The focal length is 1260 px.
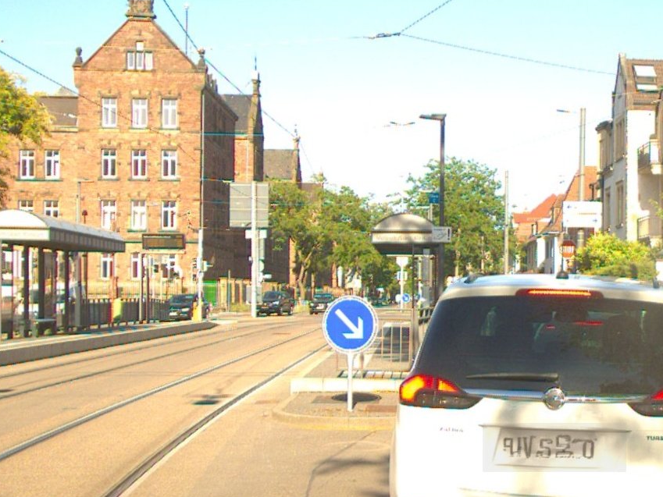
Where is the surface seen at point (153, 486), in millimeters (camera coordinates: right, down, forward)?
(-1400, 1805, 10232)

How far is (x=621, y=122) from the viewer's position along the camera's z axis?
6751 cm

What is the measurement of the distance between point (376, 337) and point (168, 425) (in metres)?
3.99

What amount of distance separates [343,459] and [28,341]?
21.1 m

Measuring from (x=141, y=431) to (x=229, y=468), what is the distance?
339 cm

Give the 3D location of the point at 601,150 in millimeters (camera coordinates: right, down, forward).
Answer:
(16272, -5647, 75016)

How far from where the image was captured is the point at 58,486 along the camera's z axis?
10.3m

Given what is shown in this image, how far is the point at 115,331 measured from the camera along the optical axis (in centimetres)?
4016

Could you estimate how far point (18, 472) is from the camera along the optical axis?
11.2 m

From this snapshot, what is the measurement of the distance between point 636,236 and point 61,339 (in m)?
39.3

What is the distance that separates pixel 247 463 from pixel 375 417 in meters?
3.18

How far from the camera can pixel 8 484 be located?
1051cm

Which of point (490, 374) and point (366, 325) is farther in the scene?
point (366, 325)

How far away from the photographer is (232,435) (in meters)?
13.7

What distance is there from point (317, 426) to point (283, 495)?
4849 mm

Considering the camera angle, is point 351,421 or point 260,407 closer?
point 351,421

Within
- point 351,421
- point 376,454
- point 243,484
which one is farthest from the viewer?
point 351,421

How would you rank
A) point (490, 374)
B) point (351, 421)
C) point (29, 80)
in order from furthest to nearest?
point (29, 80) → point (351, 421) → point (490, 374)

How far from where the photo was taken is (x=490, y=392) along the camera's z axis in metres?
6.13

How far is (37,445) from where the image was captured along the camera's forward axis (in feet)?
43.8

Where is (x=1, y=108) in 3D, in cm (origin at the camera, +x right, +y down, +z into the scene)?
(-1470, -596, 5954)

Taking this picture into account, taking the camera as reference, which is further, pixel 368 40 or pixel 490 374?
pixel 368 40

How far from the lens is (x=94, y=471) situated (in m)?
11.1
